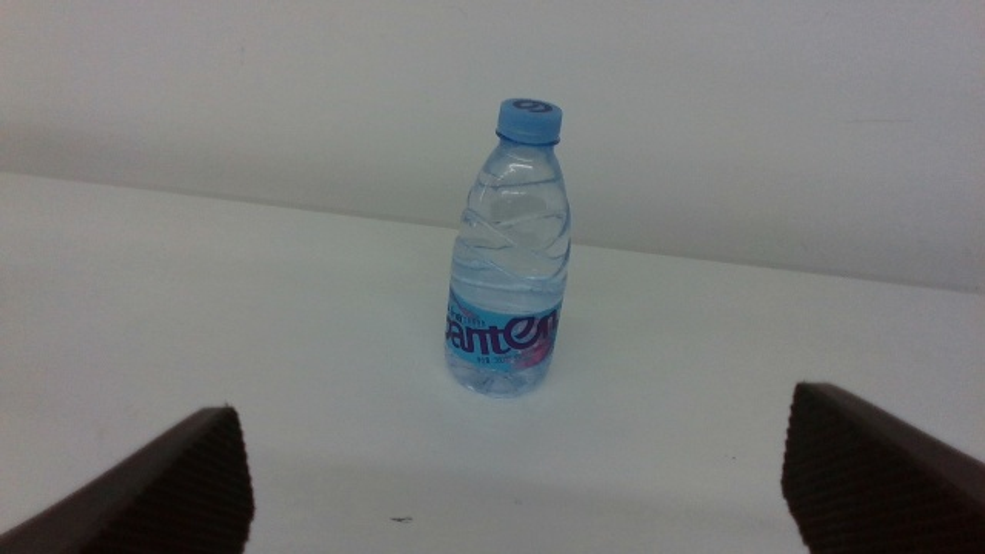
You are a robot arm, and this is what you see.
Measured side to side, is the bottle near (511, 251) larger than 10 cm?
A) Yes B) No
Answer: B)
